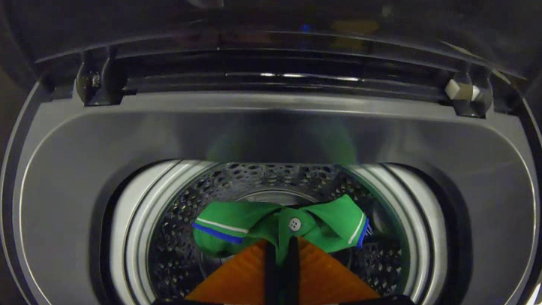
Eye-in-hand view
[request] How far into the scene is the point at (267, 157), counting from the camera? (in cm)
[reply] Around 14.6 cm
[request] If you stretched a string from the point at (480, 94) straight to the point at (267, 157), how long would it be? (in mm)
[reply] Around 161 mm
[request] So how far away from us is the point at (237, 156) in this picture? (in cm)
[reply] Around 14.7 cm
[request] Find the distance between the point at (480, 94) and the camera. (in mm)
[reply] Around 123 mm
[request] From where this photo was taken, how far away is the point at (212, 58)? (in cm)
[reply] Around 13.0 cm
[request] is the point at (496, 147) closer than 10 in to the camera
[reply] Yes
